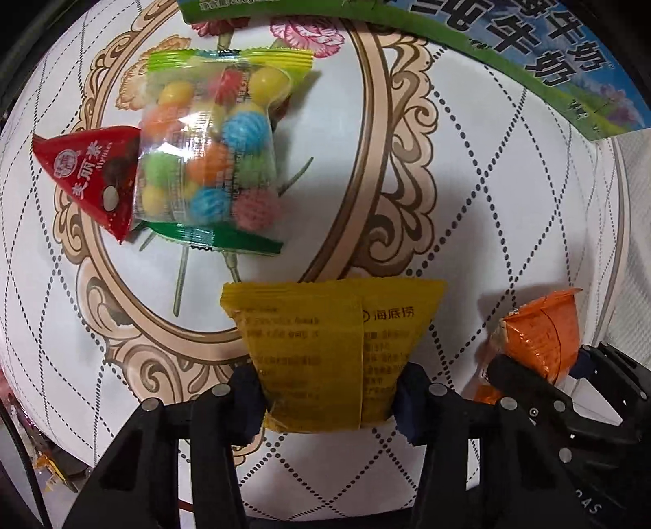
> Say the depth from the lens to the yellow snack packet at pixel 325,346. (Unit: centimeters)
7.7 cm
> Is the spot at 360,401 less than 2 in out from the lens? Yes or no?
no
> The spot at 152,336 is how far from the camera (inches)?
4.0 in
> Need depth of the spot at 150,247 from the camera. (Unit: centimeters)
9.6 cm
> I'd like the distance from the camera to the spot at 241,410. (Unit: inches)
2.8 in
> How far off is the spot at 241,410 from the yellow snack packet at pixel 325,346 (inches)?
1.4 in
